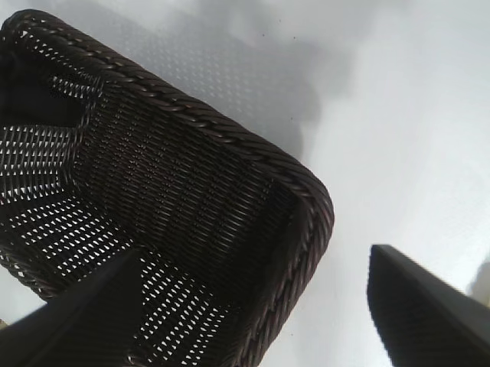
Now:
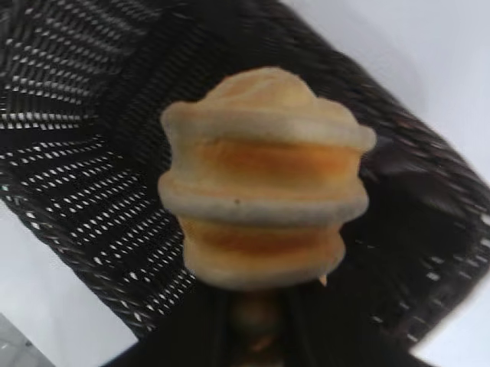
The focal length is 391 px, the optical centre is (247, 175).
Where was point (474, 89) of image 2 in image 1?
[309, 85]
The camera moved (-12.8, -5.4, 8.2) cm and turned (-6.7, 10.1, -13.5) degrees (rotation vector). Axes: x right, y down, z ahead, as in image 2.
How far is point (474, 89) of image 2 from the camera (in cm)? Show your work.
Same point in image 1: (309, 85)
Lens distortion: small
Corrected for the turn = (309, 85) rotated by (6.7, -10.1, 13.5) degrees = (266, 47)
Shift in x = 266 - 474 = -208 px
Pixels from centre = 266 - 247 = 19 px
Depth = (focal length * move right - pixels from centre * move ahead) / shift = (391 * (-12.8) - 19 * 8.2) / (-208) = (-5004.8 - 155.8) / (-208) = -5160.6 / (-208) = 24.8 cm
